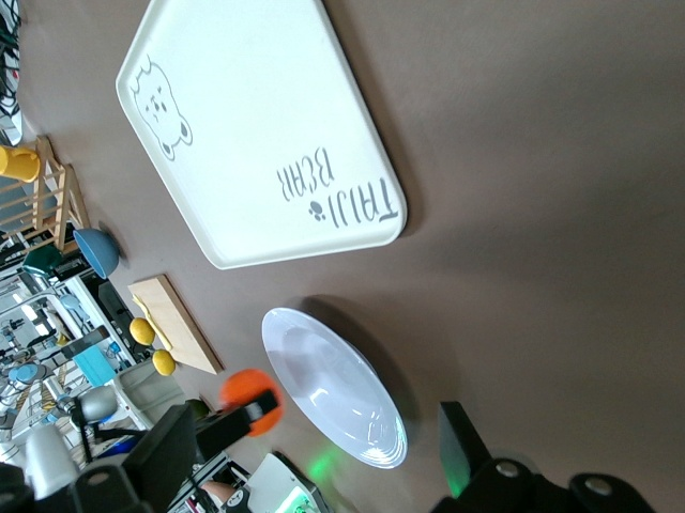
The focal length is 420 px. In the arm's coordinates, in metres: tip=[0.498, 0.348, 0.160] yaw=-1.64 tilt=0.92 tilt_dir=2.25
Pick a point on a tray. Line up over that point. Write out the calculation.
Tray: pixel (241, 98)
Going straight down, the gripper lands at: (506, 233)
Offset right in the image ~ -0.253 m
Offset up in the image ~ 0.028 m
Image right, in the arm's axes = (cos(yaw), sin(yaw)) = (cos(-1.64), sin(-1.64)) = (-0.069, -0.998)
Image up, in the arm's axes = (-sin(yaw), cos(yaw)) = (0.998, -0.069)
Move = offset right * image right + offset up * image up = -0.253 * (-0.069, -0.998) + 0.028 * (0.998, -0.069) = (0.045, 0.251) m
Target = tip + move = (0.498, 0.348) + (0.045, 0.251) = (0.543, 0.599) m
Distance to move = sqrt(0.045**2 + 0.251**2) = 0.255 m
Lined up already (within 0.02 m)? 0.255 >= 0.02, so no
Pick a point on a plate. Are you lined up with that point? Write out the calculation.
Plate: pixel (329, 379)
Going straight down, the gripper lands at: (506, 233)
Offset right in the image ~ -0.154 m
Offset up in the image ~ -0.296 m
Image right, in the arm's axes = (cos(yaw), sin(yaw)) = (cos(-1.64), sin(-1.64)) = (-0.069, -0.998)
Image up, in the arm's axes = (-sin(yaw), cos(yaw)) = (0.998, -0.069)
Move = offset right * image right + offset up * image up = -0.154 * (-0.069, -0.998) + (-0.296) * (0.998, -0.069) = (-0.285, 0.174) m
Target = tip + move = (0.498, 0.348) + (-0.285, 0.174) = (0.213, 0.522) m
Distance to move = sqrt((-0.285)**2 + 0.174**2) = 0.334 m
Lined up (within 0.02 m)? 0.334 >= 0.02, so no
